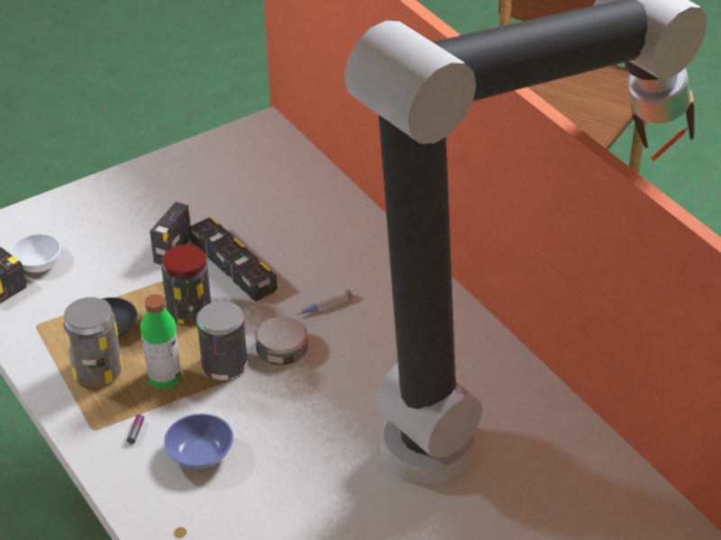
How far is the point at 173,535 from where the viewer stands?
2.226 m

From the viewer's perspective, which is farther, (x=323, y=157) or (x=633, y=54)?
(x=323, y=157)

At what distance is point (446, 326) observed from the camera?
2.121m

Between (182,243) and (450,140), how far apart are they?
53.1 cm

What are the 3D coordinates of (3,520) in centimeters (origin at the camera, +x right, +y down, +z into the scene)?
(-75.6, 53.1, 326.6)

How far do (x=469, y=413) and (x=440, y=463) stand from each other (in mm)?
91

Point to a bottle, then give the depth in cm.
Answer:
(159, 344), 238.0 cm

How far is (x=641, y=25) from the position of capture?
80.71 inches

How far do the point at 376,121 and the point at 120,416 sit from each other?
2.235 feet

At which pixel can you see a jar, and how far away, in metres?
(92, 341), 2.377 metres

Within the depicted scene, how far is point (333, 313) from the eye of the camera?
257.3 centimetres

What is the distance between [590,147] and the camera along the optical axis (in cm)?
214.6

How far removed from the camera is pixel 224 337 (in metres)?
2.392

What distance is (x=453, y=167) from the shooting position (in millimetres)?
2492

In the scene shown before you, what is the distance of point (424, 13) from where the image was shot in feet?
7.897

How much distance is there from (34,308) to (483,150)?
80.2 cm

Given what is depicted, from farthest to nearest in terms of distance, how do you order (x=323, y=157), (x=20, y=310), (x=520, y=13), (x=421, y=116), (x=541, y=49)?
(x=520, y=13) > (x=323, y=157) > (x=20, y=310) > (x=541, y=49) > (x=421, y=116)

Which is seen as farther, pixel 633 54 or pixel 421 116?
pixel 633 54

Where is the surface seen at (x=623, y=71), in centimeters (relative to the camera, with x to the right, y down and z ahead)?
(62.7, -47.4, 368.6)
